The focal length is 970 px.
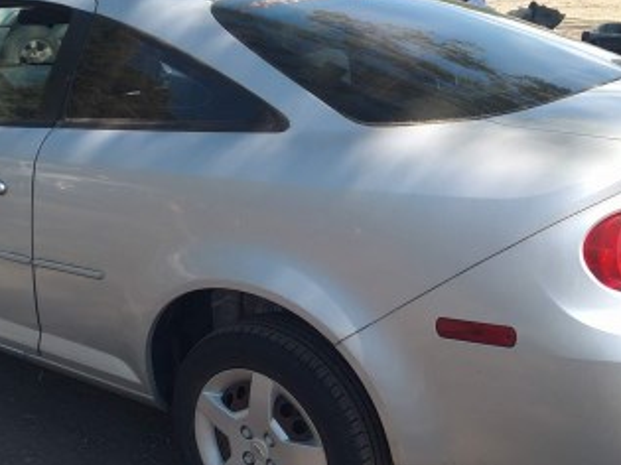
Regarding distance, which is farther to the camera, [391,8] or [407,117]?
[391,8]

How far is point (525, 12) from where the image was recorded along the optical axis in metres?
8.79

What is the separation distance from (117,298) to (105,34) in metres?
0.84

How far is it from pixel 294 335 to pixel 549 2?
64.7ft

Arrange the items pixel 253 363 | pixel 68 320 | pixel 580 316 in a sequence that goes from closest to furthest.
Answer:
pixel 580 316
pixel 253 363
pixel 68 320

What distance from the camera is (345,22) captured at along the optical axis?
9.96 ft

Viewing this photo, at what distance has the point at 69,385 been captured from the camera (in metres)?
3.84

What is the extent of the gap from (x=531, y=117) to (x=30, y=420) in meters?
2.13

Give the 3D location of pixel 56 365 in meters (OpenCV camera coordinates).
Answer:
(-0.85, 0.45, 3.22)

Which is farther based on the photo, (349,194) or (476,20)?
(476,20)

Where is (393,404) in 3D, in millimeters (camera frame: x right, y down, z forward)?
(206, 431, 2433)

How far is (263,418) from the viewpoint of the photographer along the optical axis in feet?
8.81

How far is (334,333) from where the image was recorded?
2.45 meters

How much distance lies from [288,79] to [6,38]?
1.24 m

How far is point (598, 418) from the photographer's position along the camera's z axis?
2234 mm

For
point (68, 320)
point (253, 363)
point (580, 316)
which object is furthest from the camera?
point (68, 320)

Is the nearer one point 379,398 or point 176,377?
point 379,398

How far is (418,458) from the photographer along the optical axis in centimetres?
246

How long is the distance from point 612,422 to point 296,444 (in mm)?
837

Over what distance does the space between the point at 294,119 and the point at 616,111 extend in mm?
884

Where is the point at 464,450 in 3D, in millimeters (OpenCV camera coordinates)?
(377, 537, 2406)

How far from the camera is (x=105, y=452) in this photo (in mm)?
3379

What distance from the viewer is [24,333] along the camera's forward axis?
3261mm
